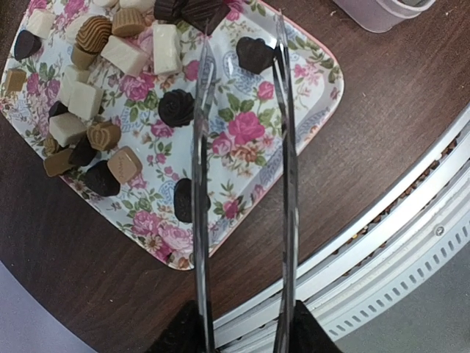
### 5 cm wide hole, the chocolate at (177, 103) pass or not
yes

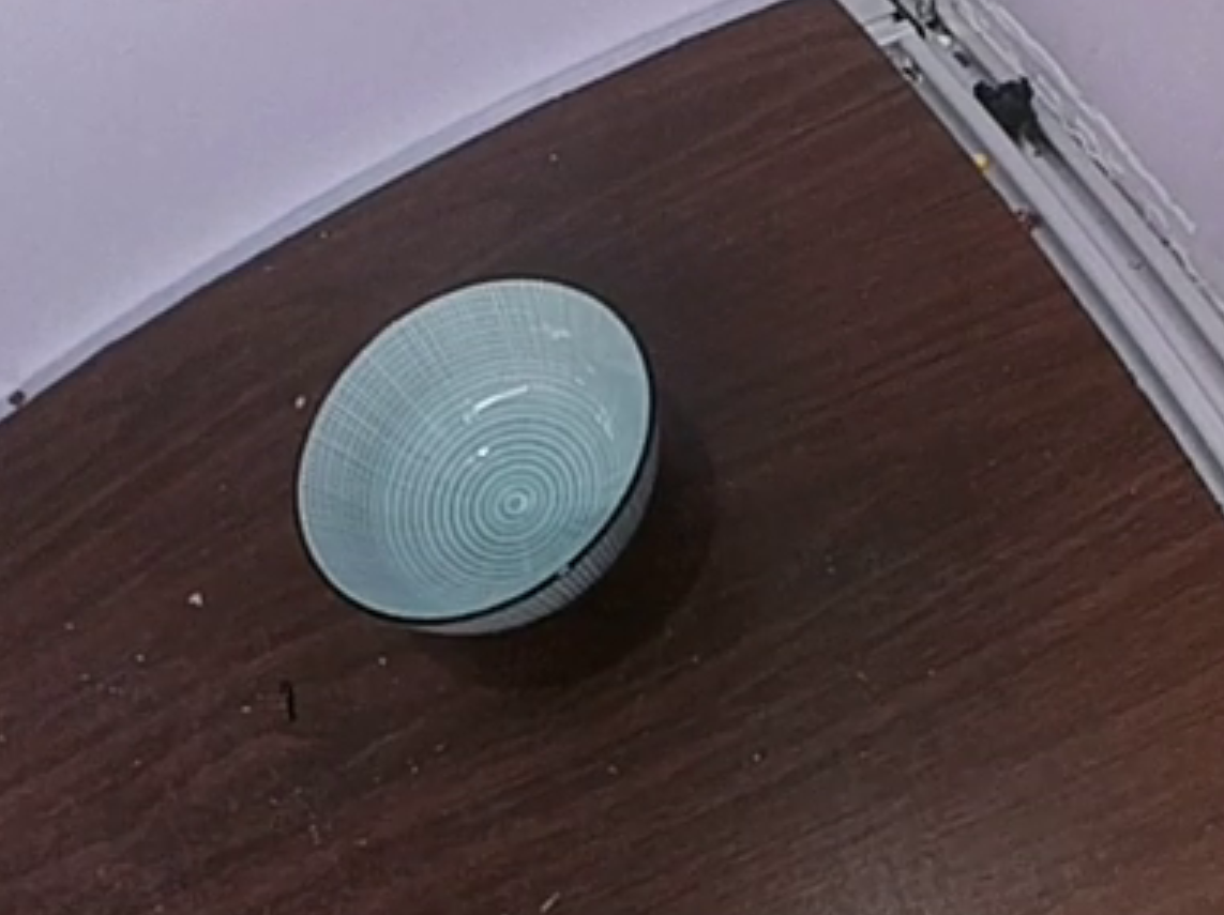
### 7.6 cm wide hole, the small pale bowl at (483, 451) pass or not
no

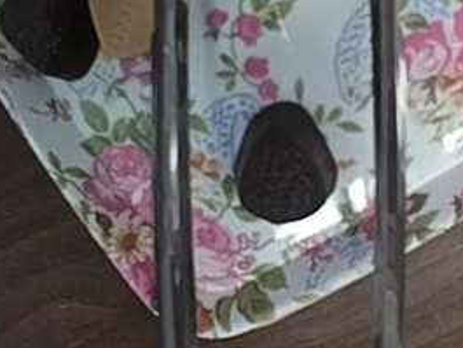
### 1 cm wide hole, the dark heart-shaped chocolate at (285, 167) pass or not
no

